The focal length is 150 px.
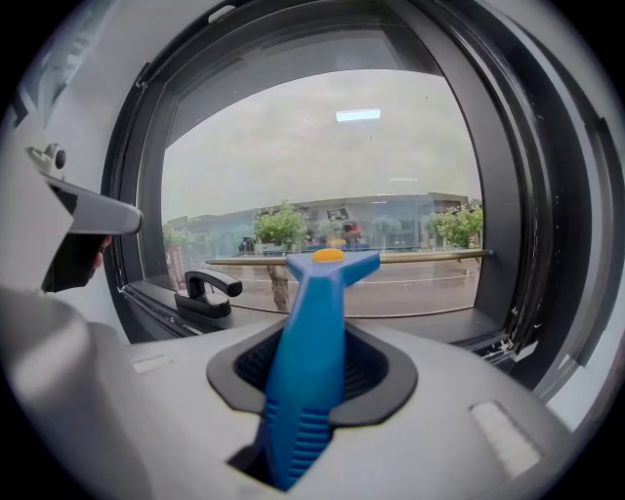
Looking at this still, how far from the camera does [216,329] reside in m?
0.146

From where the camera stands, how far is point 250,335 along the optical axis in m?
0.069

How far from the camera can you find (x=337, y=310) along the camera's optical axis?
8.0 cm

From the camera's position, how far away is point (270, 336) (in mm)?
72

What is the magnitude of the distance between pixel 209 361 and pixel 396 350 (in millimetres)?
77

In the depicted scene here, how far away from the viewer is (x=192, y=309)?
0.166 meters

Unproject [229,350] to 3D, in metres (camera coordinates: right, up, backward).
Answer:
(-0.038, -0.045, -0.051)

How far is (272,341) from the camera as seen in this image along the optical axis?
72mm

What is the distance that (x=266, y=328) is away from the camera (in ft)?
0.263

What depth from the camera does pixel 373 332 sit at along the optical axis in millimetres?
69

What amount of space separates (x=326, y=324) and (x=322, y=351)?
0.046ft

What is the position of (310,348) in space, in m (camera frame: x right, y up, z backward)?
(-0.003, -0.049, -0.064)

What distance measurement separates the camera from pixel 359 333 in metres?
0.069

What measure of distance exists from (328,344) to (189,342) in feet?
0.219

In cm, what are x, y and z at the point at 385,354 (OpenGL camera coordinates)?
(3.0, -4.5, -5.1)
